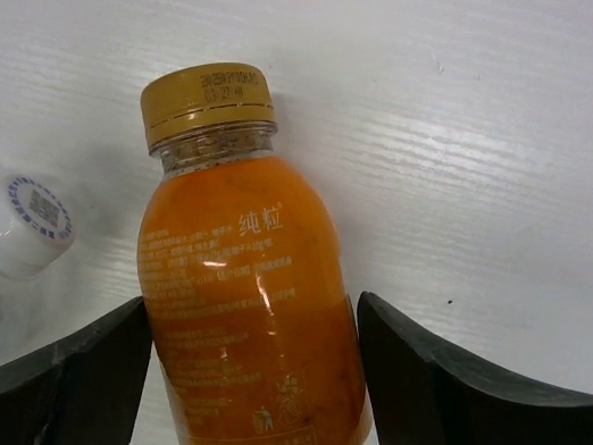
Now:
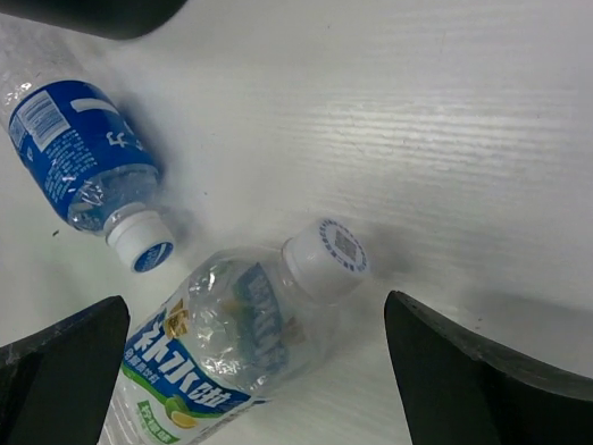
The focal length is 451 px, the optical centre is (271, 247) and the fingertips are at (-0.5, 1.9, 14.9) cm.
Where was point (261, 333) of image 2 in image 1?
out of view
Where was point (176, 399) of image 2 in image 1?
out of view
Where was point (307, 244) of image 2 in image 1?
out of view
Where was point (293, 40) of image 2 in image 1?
out of view
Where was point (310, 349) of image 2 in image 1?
[9, 329]
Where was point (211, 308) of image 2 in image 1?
out of view
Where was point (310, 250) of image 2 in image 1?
out of view
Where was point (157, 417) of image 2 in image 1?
out of view
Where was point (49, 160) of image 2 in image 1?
out of view
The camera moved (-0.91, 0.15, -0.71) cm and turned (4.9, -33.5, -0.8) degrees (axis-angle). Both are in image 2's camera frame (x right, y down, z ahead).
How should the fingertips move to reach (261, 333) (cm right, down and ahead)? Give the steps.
Match in image 1: out of view, so can't triangulate
Depth by eye ~ 17.6 cm
Right of the camera = (x - centre x) * depth / focal length = (261 - 271) * 17.6 / 451 = -0.4 cm
Down from the camera = (y - centre y) * depth / focal length = (333 - 247) * 17.6 / 451 = 3.4 cm
Offset = (right, down, depth) - fingertips = (-0.4, 3.4, 17.6) - (-0.5, 1.9, 14.9) = (0.1, 1.5, 2.7) cm
If I closed now, would that point be between the fingertips? no
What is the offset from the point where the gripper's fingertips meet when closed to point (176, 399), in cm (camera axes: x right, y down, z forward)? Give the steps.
Match in image 1: out of view, so can't triangulate
Depth by eye ~ 19.0 cm
Right of the camera = (x - centre x) * depth / focal length = (176 - 271) * 19.0 / 451 = -4.0 cm
Down from the camera = (y - centre y) * depth / focal length = (399 - 247) * 19.0 / 451 = 6.4 cm
Offset = (right, down, depth) - fingertips = (-4.0, 6.4, 19.0) - (-0.5, 1.9, 14.9) = (-3.5, 4.5, 4.1) cm
If I closed now, would that point be between the fingertips? no
